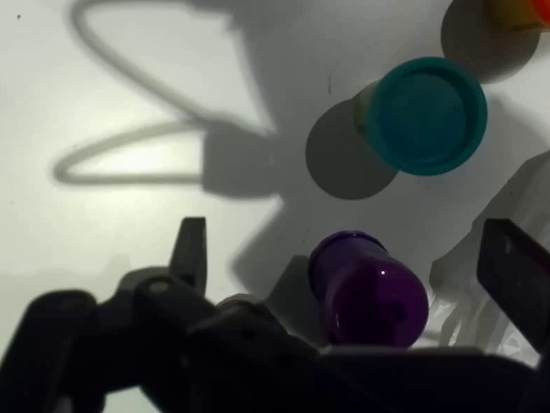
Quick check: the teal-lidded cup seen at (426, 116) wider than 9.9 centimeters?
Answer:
No.
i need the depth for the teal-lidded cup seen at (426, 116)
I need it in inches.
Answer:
8.7 inches.
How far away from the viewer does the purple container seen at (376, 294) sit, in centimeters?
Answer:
22.1 centimeters.
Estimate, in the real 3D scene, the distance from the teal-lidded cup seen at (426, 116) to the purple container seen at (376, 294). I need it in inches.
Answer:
3.1 inches.
